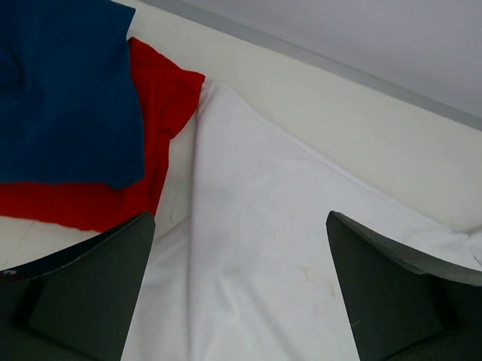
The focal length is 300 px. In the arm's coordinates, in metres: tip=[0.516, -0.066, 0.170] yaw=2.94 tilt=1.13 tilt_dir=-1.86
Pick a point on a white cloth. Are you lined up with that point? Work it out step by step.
White cloth: pixel (239, 285)
Going straight down, the gripper lands at: (214, 238)
Gap right in the image: about 0.027 m
Gap up in the image: about -0.047 m
Image right, in the arm's axes = (cos(yaw), sin(yaw)) = (cos(2.94), sin(2.94)) = (-0.980, 0.200)
Image up, in the arm's axes = (-sin(yaw), cos(yaw)) = (-0.200, -0.980)
Move = gap right * image right + gap up * image up = 0.027 * (-0.980, 0.200) + (-0.047) * (-0.200, -0.980) = (-0.017, 0.051) m
New position = tip + move = (0.516, -0.066) + (-0.017, 0.051) = (0.499, -0.015) m
Length of the move = sqrt((-0.017)^2 + 0.051^2) = 0.054 m
Lined up (within 0.02 m)? 0.054 >= 0.02, so no
